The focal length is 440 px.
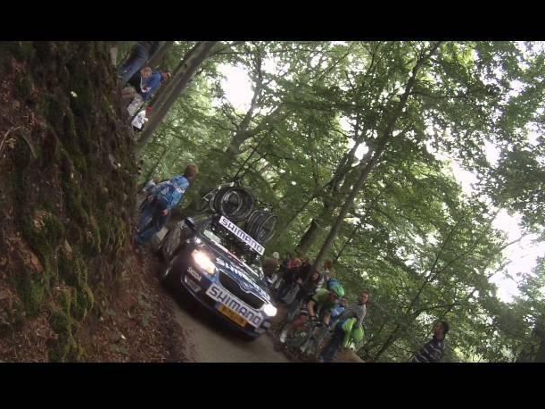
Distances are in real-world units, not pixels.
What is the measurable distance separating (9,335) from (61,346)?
2.43ft

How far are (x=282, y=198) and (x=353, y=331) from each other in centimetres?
734

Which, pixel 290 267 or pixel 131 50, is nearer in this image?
pixel 131 50

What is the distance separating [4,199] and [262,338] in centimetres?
811

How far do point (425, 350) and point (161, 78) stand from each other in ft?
31.1

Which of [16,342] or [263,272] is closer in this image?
[16,342]

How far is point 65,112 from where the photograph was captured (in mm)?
5730

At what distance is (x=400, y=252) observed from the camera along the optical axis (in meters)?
14.6

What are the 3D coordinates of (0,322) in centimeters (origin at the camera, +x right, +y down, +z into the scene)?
(-236, 102, 384)

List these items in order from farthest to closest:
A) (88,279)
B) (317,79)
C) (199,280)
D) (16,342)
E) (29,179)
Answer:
1. (317,79)
2. (199,280)
3. (88,279)
4. (29,179)
5. (16,342)

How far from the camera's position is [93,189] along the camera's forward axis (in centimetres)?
637

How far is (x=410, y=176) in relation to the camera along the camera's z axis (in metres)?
13.1

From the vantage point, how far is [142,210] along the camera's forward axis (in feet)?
32.6

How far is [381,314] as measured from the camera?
40.5 ft

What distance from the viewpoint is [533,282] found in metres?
14.0

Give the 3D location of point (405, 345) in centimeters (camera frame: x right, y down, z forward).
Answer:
(396, 419, 1319)

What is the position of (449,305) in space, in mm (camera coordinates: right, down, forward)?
(5210, 2986, 13044)

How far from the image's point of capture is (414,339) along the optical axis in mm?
12089

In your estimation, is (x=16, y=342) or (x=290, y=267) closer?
(x=16, y=342)

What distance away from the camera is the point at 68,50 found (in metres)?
5.83

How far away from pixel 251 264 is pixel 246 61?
11685 millimetres

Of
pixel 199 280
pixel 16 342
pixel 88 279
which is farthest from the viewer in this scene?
pixel 199 280

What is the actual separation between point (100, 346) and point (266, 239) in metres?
9.33
